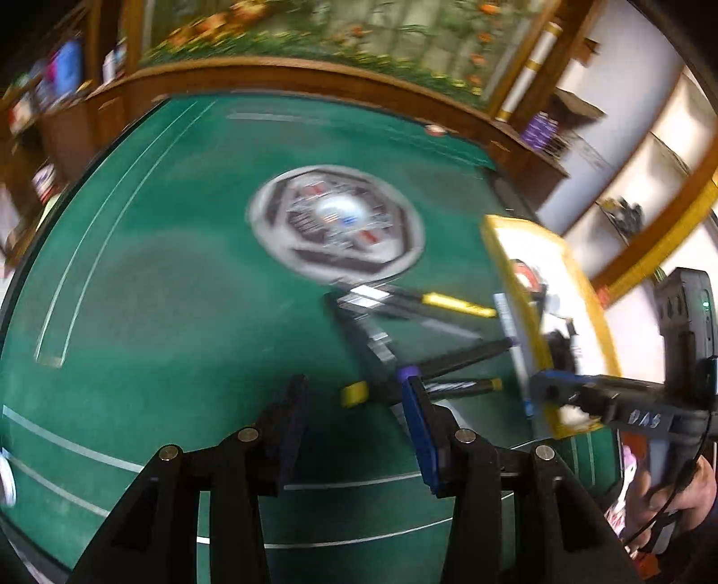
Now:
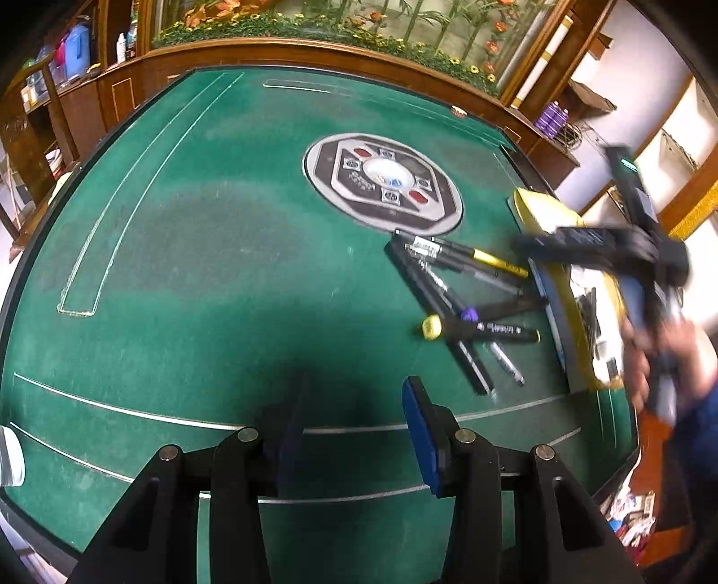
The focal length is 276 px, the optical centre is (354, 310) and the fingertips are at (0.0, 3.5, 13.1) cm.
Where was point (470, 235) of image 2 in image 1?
[427, 274]
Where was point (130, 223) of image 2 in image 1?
[92, 275]
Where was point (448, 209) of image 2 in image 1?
[404, 247]
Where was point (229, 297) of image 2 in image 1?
[170, 353]
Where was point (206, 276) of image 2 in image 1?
[152, 331]
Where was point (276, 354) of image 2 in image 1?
[209, 411]
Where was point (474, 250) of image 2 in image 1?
[426, 294]
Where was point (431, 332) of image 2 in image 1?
[349, 401]
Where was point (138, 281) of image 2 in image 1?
[98, 333]
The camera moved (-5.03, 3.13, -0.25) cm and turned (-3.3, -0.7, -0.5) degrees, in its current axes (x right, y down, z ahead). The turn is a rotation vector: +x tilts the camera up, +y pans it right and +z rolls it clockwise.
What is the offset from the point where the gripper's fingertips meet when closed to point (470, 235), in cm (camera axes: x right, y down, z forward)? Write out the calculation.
In image 1: (427, 274)
Lens distortion: too large to triangulate
Depth by eye ≈ 28.2 cm
Right of the camera ≈ 12.9 cm
Down from the camera ≈ -8.4 cm
From the fingertips = (right, down, depth) − fingertips = (12.9, -8.4, 28.2) − (0.0, 3.5, 13.1) = (12.9, -11.9, 15.1) cm
Between the fingers? no
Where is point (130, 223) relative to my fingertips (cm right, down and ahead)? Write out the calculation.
In image 1: (92, 275)
Lens distortion: too large to triangulate
Depth by eye ≈ 18.0 cm
Right of the camera ≈ -20.4 cm
Down from the camera ≈ -7.8 cm
From the fingertips = (right, down, depth) − fingertips = (-20.4, -7.8, 18.0) − (0.0, 3.5, 13.1) = (-20.4, -11.3, 4.9) cm
Between the fingers? no
